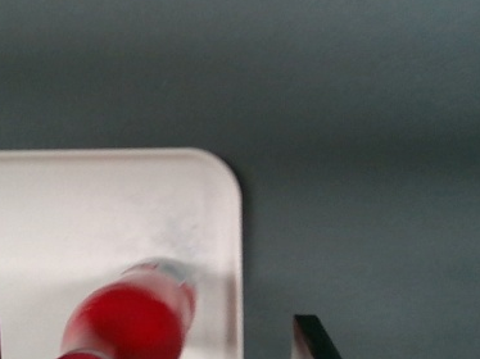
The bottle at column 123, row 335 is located 40 millimetres from the end effector's fingertips.
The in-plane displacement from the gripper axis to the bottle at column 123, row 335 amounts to 9 millimetres left and 21 millimetres down.
